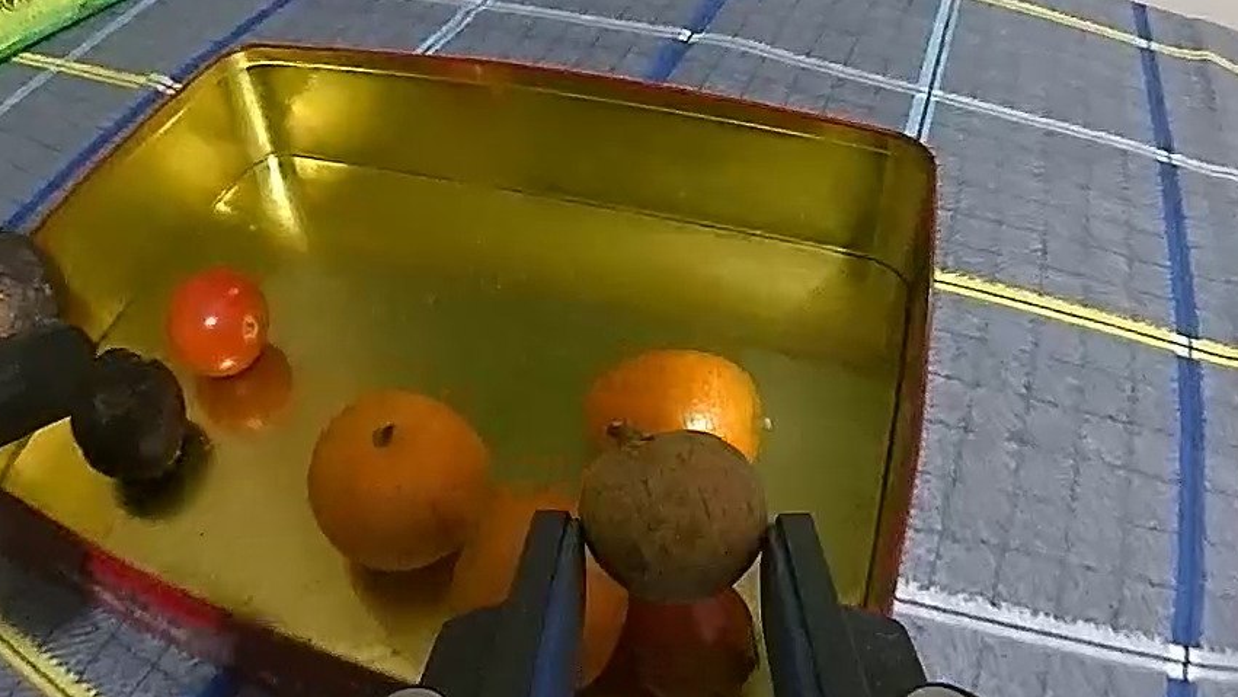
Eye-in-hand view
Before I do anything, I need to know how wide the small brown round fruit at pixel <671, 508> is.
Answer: 24 mm
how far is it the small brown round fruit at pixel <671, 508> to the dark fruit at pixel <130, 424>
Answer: 163 mm
